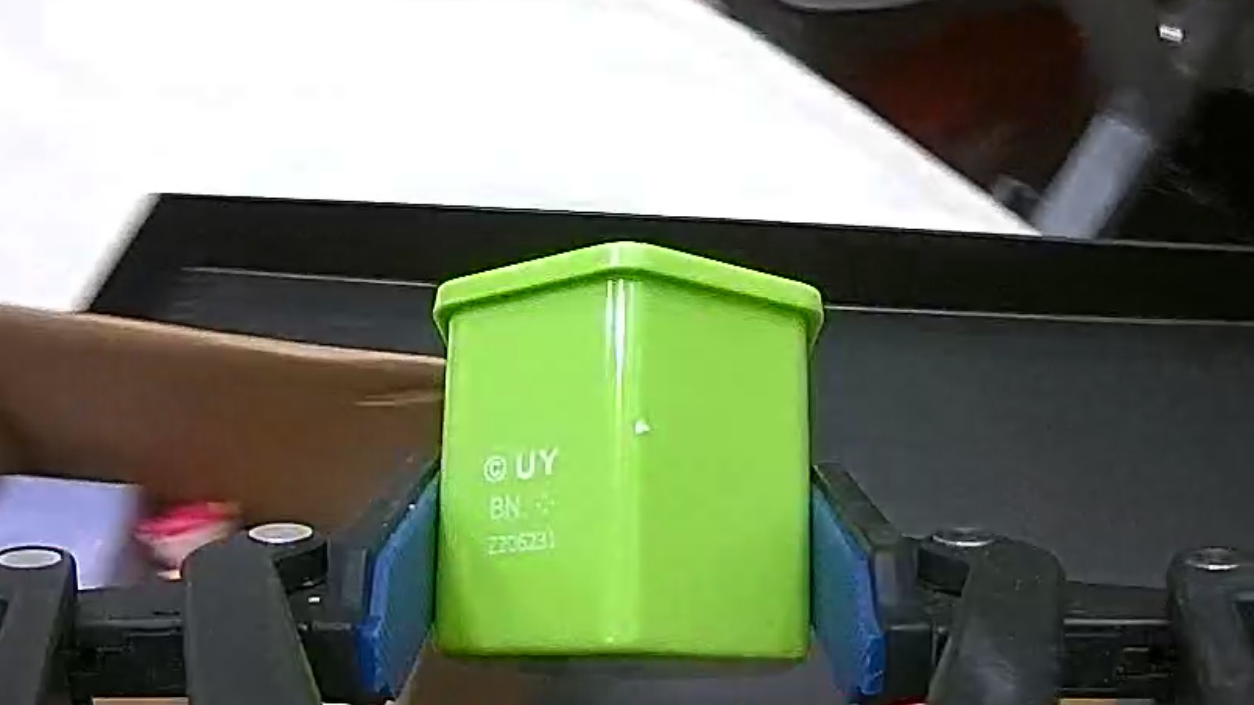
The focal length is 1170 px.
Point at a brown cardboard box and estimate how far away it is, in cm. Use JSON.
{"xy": [285, 430], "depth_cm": 25.7}
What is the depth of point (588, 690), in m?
0.280
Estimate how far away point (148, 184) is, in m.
0.447
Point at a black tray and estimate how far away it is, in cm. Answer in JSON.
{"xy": [1117, 410], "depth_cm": 33.4}
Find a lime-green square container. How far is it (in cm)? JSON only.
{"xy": [623, 472], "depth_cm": 11.4}
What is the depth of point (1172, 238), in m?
0.704
